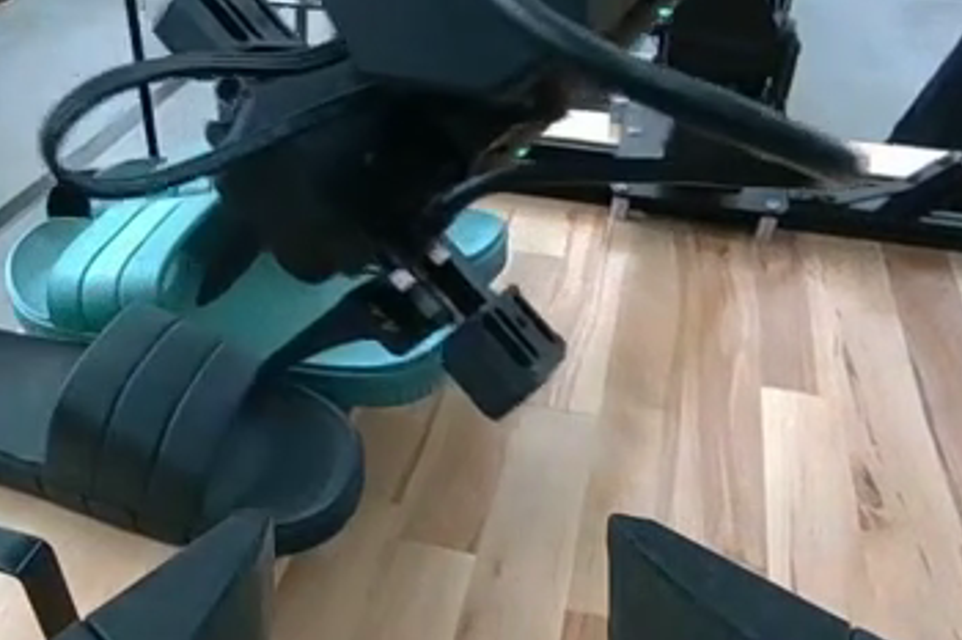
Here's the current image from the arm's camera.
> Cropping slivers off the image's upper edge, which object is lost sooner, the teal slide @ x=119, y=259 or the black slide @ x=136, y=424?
the teal slide
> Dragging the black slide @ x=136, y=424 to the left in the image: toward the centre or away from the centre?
away from the centre
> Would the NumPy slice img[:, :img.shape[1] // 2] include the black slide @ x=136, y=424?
yes
